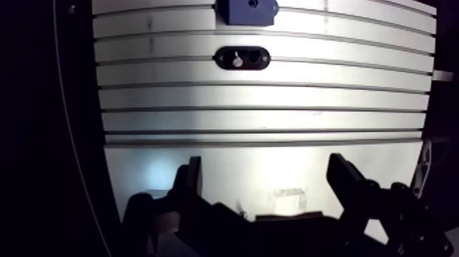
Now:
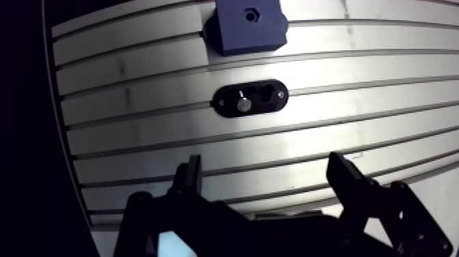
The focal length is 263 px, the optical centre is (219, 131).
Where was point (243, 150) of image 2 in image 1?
[231, 94]
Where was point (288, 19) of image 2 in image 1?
[279, 5]
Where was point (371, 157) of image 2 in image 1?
[329, 117]
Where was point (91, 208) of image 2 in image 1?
[107, 129]
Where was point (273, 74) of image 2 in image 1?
[261, 43]
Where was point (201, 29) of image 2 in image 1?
[213, 2]
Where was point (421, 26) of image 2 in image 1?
[389, 25]
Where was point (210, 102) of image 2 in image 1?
[212, 57]
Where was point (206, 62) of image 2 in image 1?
[214, 27]
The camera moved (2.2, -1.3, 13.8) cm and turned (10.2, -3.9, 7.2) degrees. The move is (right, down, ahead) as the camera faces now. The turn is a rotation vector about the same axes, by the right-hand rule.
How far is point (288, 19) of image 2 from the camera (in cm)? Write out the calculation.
Match in image 1: (279, 5)
Lens distortion: too large to triangulate
Depth ≈ 34.3 cm
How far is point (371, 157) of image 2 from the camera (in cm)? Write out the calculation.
Match in image 1: (329, 117)
Lens distortion: too large to triangulate
Depth ≈ 37.5 cm
